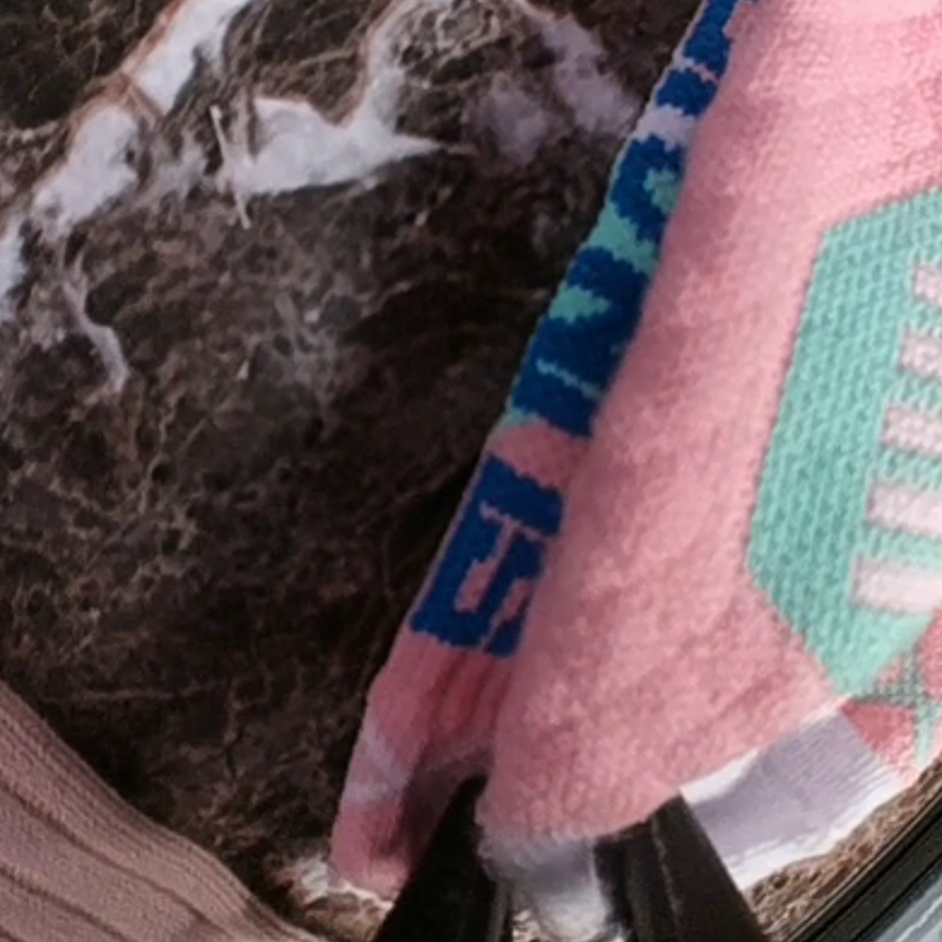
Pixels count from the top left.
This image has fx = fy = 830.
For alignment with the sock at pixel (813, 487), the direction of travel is right.
